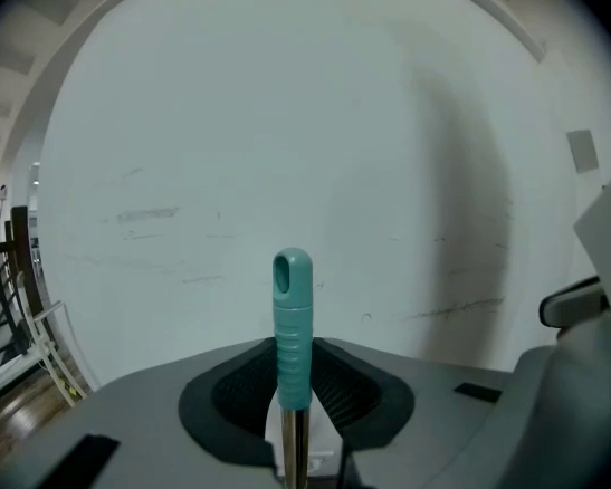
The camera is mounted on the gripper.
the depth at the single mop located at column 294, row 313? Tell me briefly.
Depth: 9 cm.
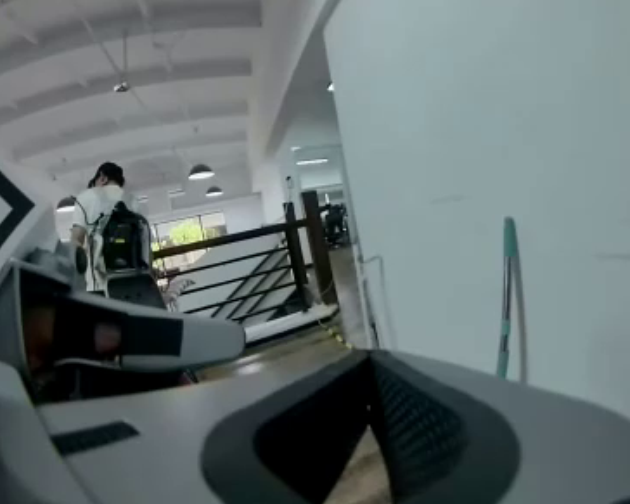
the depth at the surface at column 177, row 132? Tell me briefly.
Depth: 468 cm.
